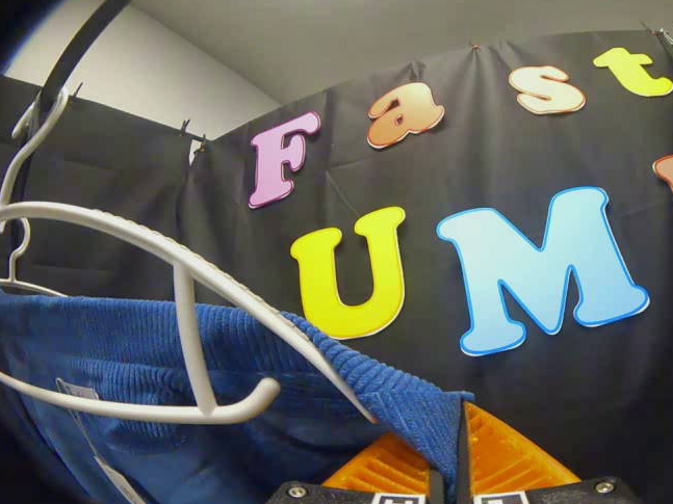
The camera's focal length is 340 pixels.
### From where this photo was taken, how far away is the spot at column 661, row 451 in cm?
~26.9cm

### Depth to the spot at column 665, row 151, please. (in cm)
~40.2cm

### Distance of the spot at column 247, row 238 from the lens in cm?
~96.3cm

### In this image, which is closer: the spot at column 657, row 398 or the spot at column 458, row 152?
the spot at column 657, row 398

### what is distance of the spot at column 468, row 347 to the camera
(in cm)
~51.6cm

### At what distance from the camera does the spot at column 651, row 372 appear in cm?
~32.8cm

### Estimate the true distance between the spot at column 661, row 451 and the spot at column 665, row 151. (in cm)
~71.7cm

